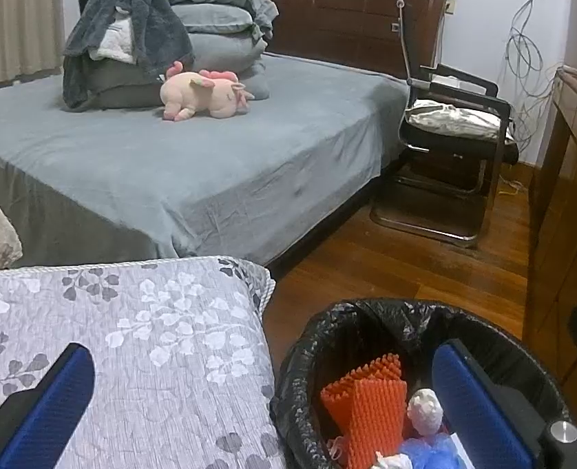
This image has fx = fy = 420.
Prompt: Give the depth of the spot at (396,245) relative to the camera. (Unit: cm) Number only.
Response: 163

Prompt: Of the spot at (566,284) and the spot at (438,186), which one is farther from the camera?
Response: spot at (438,186)

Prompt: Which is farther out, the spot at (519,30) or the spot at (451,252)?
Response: spot at (519,30)

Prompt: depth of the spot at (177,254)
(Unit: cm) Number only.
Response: 80

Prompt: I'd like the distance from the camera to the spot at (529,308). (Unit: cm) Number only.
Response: 130

